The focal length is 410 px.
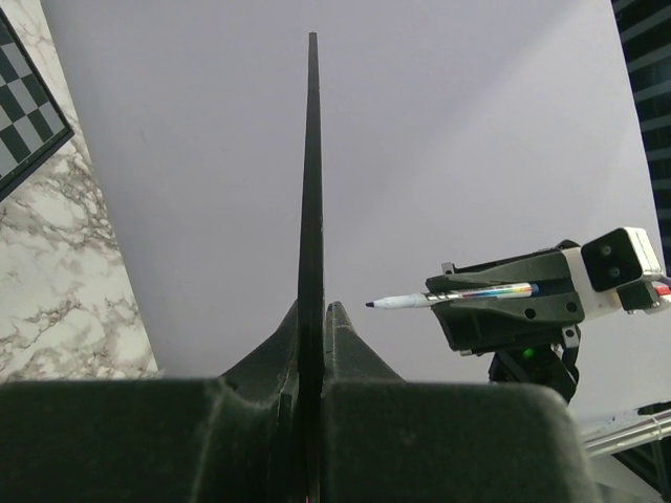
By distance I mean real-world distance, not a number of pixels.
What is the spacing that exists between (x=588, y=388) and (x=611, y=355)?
75 mm

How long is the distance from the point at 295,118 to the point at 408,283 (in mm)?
352

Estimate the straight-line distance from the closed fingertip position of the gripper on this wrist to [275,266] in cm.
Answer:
58.5

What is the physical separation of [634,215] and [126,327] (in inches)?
35.50

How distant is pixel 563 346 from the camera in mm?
316

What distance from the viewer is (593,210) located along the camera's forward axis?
2.449 ft

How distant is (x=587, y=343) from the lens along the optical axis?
762mm

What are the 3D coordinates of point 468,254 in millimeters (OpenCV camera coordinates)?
(234, -4, 739)

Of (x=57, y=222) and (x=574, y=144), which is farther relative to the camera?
(x=574, y=144)

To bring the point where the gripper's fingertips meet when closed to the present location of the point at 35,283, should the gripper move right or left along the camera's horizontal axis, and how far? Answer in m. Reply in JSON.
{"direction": "left", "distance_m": 0.330}

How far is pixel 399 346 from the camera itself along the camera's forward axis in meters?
0.744

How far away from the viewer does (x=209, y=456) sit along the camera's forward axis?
0.037 meters

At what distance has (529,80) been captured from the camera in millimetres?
729

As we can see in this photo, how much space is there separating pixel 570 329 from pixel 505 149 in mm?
503

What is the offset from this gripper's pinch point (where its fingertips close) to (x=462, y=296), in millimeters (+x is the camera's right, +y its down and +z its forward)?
(91, 8, 131)

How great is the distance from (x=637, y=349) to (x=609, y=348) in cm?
5.7

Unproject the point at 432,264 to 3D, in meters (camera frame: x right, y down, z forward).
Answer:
(0.169, 0.014, 0.736)

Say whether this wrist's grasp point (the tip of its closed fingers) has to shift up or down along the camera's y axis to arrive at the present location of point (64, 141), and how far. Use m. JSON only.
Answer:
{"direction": "up", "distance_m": 0.174}

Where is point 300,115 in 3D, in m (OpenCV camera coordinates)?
(-0.066, -0.245, 0.715)

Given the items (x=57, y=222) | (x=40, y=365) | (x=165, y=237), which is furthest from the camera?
(x=165, y=237)

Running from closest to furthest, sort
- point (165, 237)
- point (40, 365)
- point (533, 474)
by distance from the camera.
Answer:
point (533, 474)
point (40, 365)
point (165, 237)

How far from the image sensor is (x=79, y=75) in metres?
0.686

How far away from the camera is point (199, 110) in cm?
70.5

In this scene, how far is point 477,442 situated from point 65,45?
0.887m

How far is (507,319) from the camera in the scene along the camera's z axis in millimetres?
301

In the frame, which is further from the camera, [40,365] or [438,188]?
[438,188]

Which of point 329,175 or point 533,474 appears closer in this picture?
point 533,474
